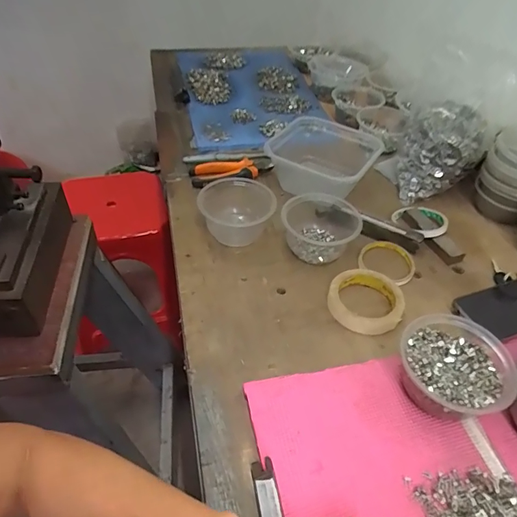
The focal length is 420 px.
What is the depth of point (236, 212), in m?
0.624
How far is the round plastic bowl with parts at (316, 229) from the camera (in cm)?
64.1
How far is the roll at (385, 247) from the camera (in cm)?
63.7
